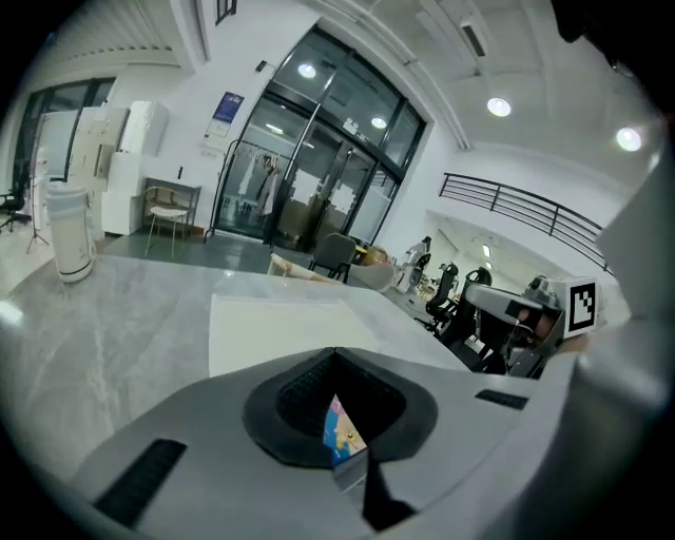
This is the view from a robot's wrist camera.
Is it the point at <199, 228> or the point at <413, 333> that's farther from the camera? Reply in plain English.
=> Of the pair the point at <199, 228> and the point at <413, 333>, the one farther out is the point at <199, 228>.
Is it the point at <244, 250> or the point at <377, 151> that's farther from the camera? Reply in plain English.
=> Of the pair the point at <244, 250> and the point at <377, 151>, the one farther out is the point at <377, 151>.
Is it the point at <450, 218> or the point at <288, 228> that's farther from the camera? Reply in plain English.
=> Of the pair the point at <450, 218> and the point at <288, 228>, the one farther out is the point at <450, 218>.
